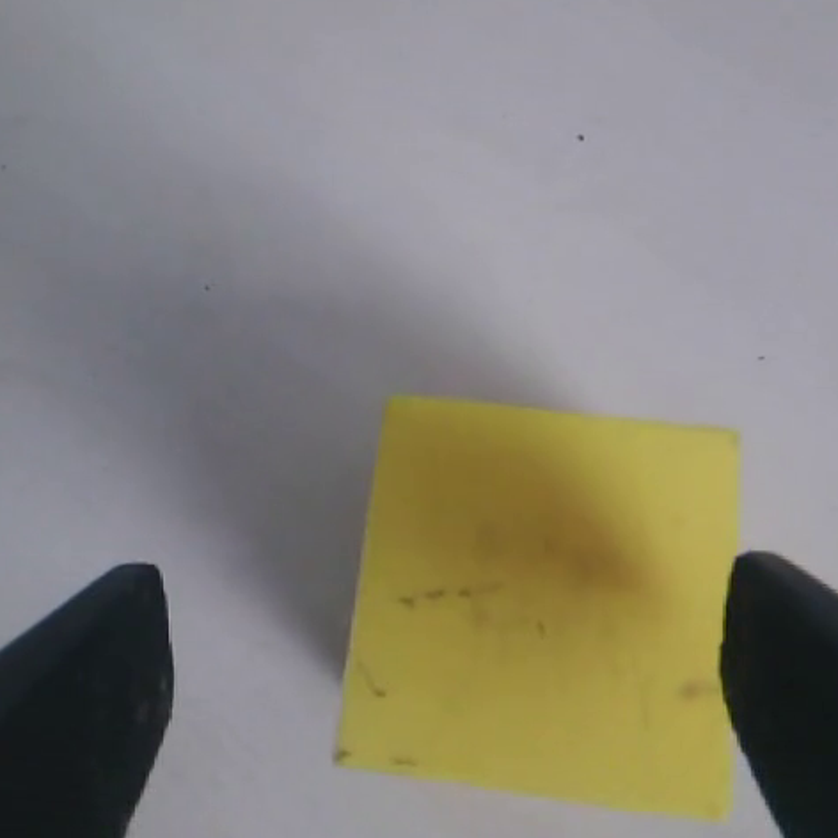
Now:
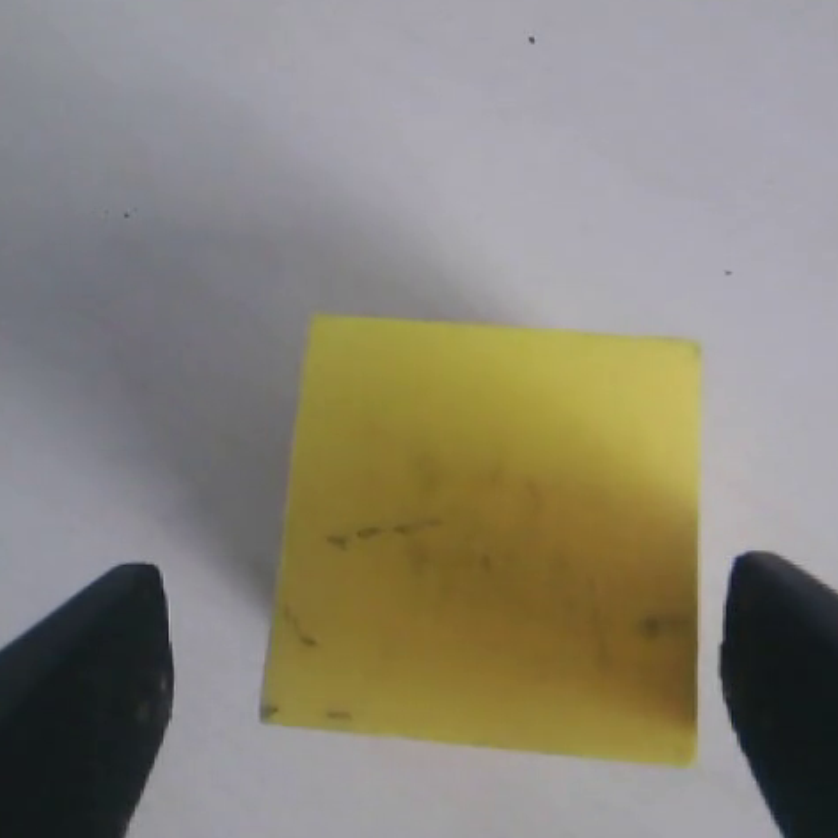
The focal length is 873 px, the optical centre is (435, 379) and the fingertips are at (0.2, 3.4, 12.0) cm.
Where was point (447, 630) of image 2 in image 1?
[504, 688]
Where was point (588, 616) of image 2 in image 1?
[632, 680]
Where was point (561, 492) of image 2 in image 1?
[609, 564]
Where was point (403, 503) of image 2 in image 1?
[466, 568]
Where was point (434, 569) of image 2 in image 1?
[493, 631]
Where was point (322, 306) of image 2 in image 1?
[390, 383]
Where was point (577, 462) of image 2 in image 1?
[624, 538]
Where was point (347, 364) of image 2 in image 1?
[419, 443]
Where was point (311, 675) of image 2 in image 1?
[380, 724]
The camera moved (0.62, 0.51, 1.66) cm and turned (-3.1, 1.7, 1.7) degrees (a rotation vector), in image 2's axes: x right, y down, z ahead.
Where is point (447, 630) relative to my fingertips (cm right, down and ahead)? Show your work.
In image 1: (504, 688)
Lens distortion: small
Without the rotation = (504, 688) rotated by (3.1, -1.7, -1.7) degrees = (485, 633)
Disparity in x = 485 - 447 = 38 px
Pixels from centre = 485 - 435 = 50 px
Depth = (focal length * move right - pixels from centre * move ahead) / disparity = (873 * 0.62 - 50 * 1.66) / 38 = (541.26 - 83) / 38 = 458.26 / 38 = 12.1 cm
Right of the camera = (x - centre x) * depth / focal length = (447 - 435) * 12.1 / 873 = 0.2 cm
Down from the camera = (y - centre y) * depth / focal length = (630 - 379) * 12.1 / 873 = 3.5 cm
Offset = (right, down, depth) - fingertips = (0.2, 3.5, 12.1) - (0.2, 3.4, 12.0) = (0.0, 0.1, 0.1) cm
Between the fingers? yes
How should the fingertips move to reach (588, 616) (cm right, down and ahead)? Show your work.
In image 1: (632, 680)
Lens distortion: small
Without the rotation = (632, 680) rotated by (3.1, -1.7, -1.7) degrees = (610, 621)
Disparity in x = 610 - 588 = 22 px
Pixels from centre = 610 - 435 = 175 px
Depth = (focal length * move right - pixels from centre * move ahead) / disparity = (873 * 0.62 - 175 * 1.66) / 22 = (541.26 - 290.5) / 22 = 250.76 / 22 = 11.4 cm
Right of the camera = (x - centre x) * depth / focal length = (588 - 435) * 11.4 / 873 = 2.0 cm
Down from the camera = (y - centre y) * depth / focal length = (616 - 379) * 11.4 / 873 = 3.1 cm
Offset = (right, down, depth) - fingertips = (2.0, 3.1, 11.4) - (0.2, 3.4, 12.0) = (1.8, -0.3, -0.6) cm
Between the fingers? yes
